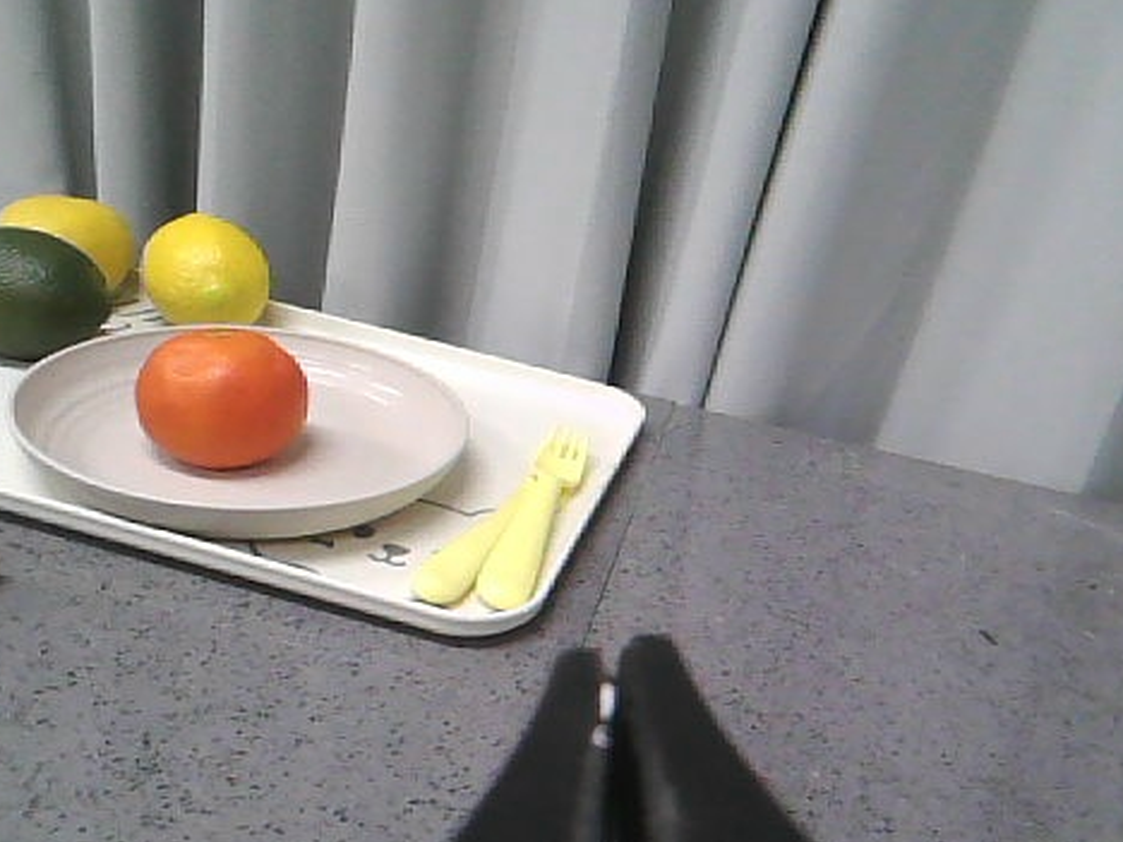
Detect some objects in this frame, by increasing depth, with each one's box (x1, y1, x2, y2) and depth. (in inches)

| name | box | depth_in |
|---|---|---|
| yellow fork | [475, 427, 588, 609] | 18.4 |
| white plate | [10, 329, 470, 540] | 23.4 |
| yellow lemon | [142, 211, 271, 324] | 25.2 |

